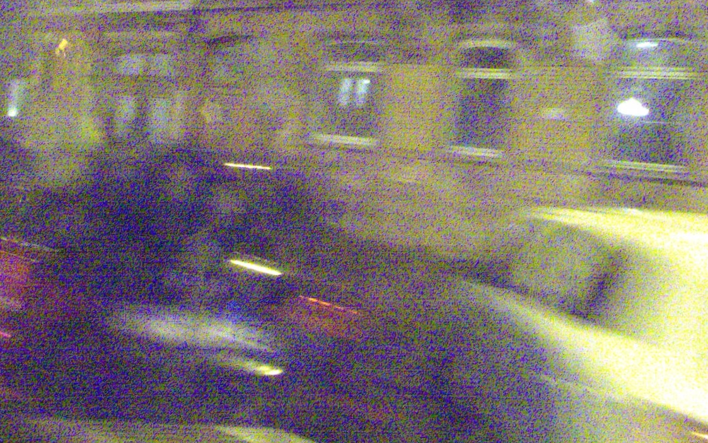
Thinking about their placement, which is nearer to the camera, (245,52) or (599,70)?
(599,70)

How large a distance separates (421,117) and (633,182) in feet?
12.2

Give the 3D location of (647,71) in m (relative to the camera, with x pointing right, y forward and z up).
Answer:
(4.73, 10.51, 2.35)

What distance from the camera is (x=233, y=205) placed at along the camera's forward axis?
2789 mm

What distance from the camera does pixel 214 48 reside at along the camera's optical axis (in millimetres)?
14519

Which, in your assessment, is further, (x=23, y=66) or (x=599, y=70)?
(x=23, y=66)

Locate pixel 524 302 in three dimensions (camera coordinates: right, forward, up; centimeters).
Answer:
(81, 312, -37)

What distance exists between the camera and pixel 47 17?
54.3ft

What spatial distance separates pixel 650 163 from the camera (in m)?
10.6

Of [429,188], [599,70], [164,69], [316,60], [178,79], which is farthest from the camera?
[164,69]

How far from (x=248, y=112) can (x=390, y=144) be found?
3732mm

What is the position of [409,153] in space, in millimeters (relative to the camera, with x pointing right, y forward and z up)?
(1039, 12031, 1261)

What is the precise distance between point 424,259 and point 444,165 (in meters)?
4.01

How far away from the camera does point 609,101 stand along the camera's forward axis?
1065 centimetres

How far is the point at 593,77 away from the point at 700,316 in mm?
9473

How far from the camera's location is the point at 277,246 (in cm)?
246

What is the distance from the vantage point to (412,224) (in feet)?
38.9

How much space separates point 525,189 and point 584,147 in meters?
1.15

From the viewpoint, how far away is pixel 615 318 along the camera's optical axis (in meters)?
2.85

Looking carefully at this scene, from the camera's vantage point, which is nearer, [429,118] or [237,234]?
[237,234]

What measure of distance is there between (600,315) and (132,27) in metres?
14.8

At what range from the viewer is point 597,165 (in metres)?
10.6

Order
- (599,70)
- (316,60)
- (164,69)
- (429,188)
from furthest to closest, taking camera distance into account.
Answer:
(164,69), (316,60), (429,188), (599,70)
